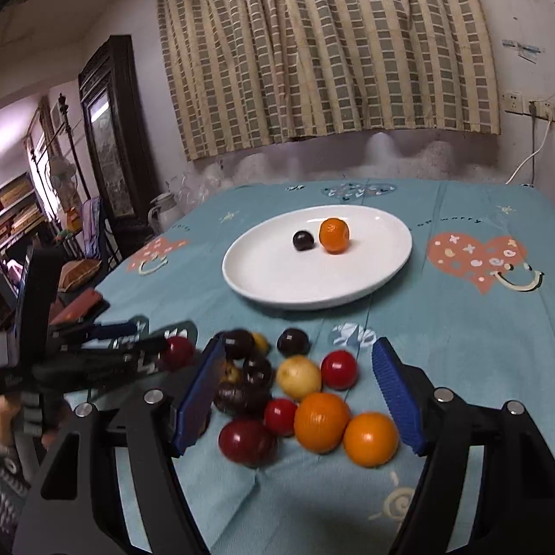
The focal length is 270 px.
Q: The orange — how wide is it in reality?
A: I'd put it at 0.04 m.
Q: Not the pixel distance, the real one: how far is the white jug at (x=161, y=212) from the dark plum at (x=303, y=241)?
A: ~0.88 m
Q: Which of the red apple or the white jug is the shorter distance from the camera?
A: It looks like the red apple is nearer.
Q: How far would I have to move to get from the orange at (x=334, y=235) to the brown phone case at (x=83, y=308) in a straight line?
A: Approximately 0.44 m.
